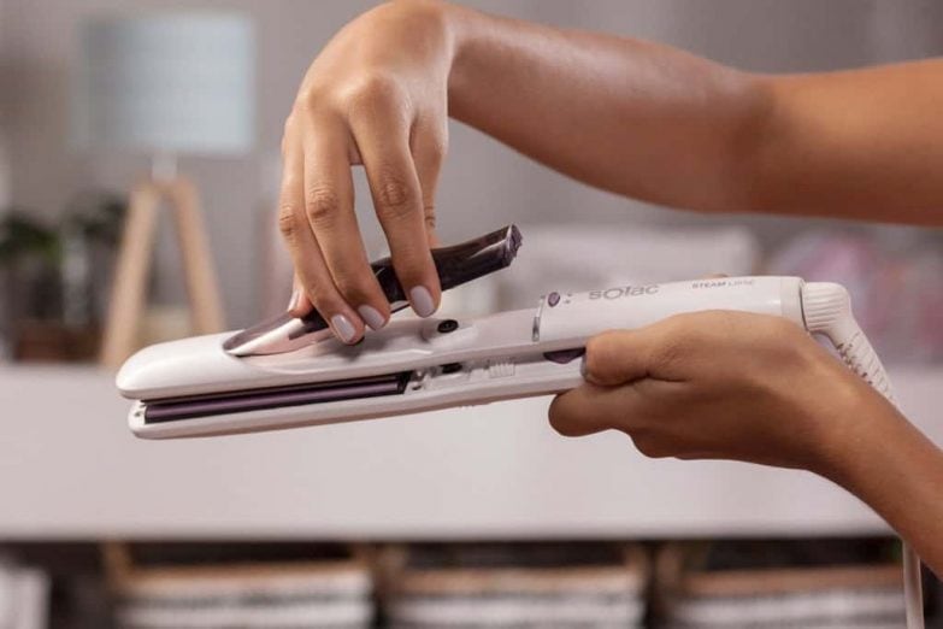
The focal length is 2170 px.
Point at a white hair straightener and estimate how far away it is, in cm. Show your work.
Pixel: (448, 352)
Opposite edges: (117, 382), (852, 322)
Span in pixels = sqrt((852 - 117)**2 + (382 - 322)**2) = 737 px
Actual span ~ 31.4 cm
Distance = focal length * actual span / span in pixels = 2170 * 31.4 / 737 = 92.5 cm
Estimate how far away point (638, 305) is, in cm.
90.7
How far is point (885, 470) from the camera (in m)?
0.862
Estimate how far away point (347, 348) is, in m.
0.929
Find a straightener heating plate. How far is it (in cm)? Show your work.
Pixel: (273, 398)
Opposite edges: (143, 412), (408, 378)
Span in pixels = sqrt((408 - 143)**2 + (412 - 378)**2) = 267 px
Actual span ~ 11.5 cm
Distance = focal length * actual span / span in pixels = 2170 * 11.5 / 267 = 93.5 cm
